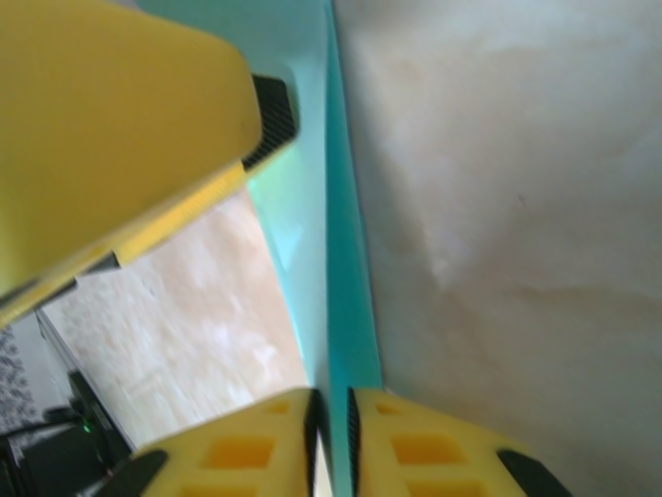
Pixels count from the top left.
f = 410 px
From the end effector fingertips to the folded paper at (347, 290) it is 1 inch.
